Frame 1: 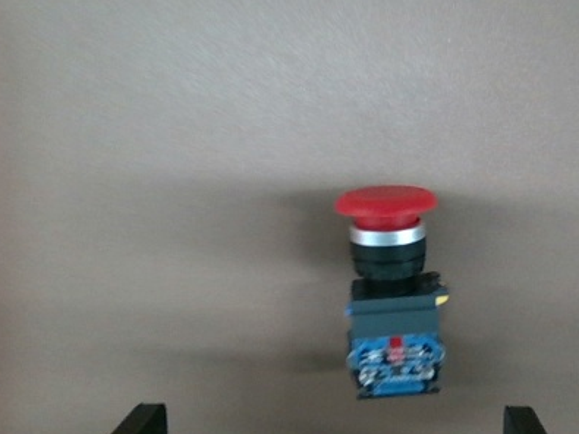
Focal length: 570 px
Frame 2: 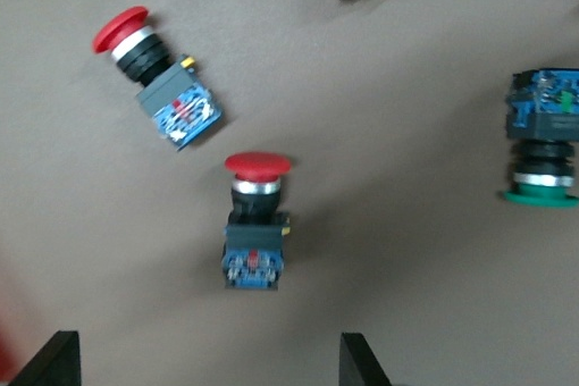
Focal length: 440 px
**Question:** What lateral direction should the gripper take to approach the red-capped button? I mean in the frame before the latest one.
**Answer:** Right.

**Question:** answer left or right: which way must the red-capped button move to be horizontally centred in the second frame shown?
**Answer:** Right.

